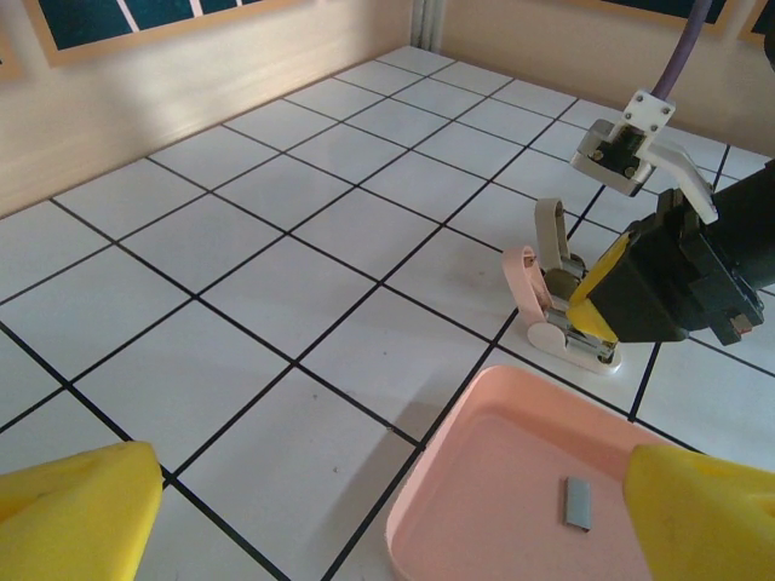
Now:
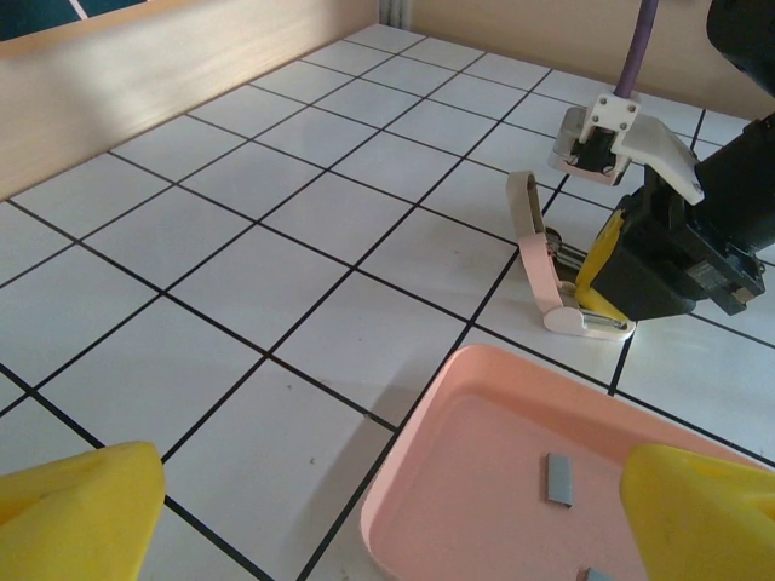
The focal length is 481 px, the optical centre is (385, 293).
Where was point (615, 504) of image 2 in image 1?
[633, 531]
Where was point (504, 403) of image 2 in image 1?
[525, 424]
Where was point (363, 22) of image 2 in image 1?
[395, 44]
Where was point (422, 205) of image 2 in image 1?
[448, 225]
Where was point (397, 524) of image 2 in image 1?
[417, 537]
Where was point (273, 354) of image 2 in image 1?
[299, 362]
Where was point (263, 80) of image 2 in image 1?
[296, 95]
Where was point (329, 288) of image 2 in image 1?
[356, 301]
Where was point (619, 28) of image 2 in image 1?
[646, 62]
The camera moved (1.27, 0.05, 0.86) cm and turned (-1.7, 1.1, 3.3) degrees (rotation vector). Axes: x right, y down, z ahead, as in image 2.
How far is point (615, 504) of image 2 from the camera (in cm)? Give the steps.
Match in image 1: (633, 531)
Lens distortion: small
With the camera's turn undone = (633, 531) rotated by (1.7, -1.1, -3.3) degrees = (631, 497)
Parallax in x = 631 - 615 = 16 px
Pixels from centre = 631 - 385 = 246 px
Depth = (focal length * move right - pixels from centre * move ahead) / parallax = (481 * 1.27 - 246 * 0.86) / 16 = (610.87 - 211.56) / 16 = 399.31 / 16 = 25.0 cm
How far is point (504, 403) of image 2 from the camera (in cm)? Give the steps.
Match in image 1: (525, 424)
Lens distortion: small
With the camera's turn undone = (525, 424) rotated by (1.7, -1.1, -3.3) degrees = (521, 400)
Parallax in x = 521 - 504 = 17 px
Pixels from centre = 521 - 385 = 136 px
Depth = (focal length * move right - pixels from centre * move ahead) / parallax = (481 * 1.27 - 136 * 0.86) / 17 = (610.87 - 116.96) / 17 = 493.91 / 17 = 29.1 cm
